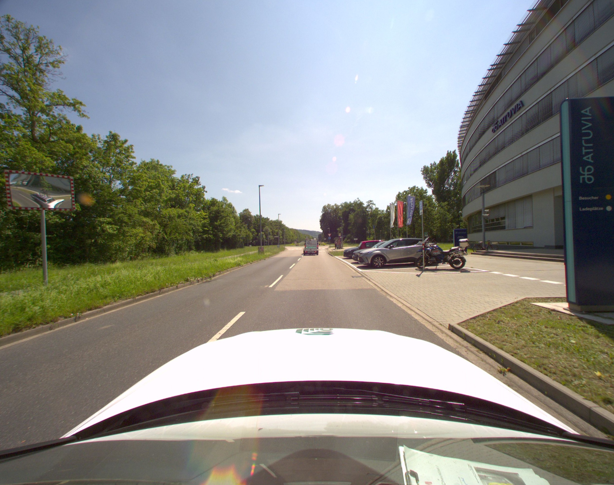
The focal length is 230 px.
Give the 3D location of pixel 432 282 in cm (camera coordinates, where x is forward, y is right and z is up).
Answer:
(793, 420, -139)

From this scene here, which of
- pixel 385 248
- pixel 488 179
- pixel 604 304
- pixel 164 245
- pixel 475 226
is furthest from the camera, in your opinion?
pixel 475 226

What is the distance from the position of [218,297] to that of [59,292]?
349 centimetres

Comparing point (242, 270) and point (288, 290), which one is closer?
point (288, 290)

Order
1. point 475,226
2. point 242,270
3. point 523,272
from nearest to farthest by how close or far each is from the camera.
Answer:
point 523,272, point 242,270, point 475,226

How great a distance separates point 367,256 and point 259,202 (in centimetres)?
1951

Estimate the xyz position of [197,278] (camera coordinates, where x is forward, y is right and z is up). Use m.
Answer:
(10.51, -5.22, -1.67)

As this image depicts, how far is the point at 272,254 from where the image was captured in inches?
1185

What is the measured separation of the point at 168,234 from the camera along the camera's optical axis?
2698 cm

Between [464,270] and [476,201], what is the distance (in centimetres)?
2442

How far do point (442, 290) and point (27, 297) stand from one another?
9836 millimetres

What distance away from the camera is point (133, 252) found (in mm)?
21765

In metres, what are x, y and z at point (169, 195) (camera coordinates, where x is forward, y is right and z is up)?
(30.26, -18.68, 5.88)

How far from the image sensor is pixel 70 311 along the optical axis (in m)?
5.16

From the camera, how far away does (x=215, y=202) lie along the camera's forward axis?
4425 cm

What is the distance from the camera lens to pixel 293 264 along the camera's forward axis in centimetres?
1658

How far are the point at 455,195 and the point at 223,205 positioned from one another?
7639 centimetres

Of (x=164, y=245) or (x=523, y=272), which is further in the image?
(x=164, y=245)

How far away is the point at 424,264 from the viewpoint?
11318mm

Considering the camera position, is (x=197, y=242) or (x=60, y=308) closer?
(x=60, y=308)

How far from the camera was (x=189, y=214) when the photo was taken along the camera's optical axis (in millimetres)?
34682

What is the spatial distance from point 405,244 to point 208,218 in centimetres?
3491

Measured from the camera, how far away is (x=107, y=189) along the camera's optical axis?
70.6 feet
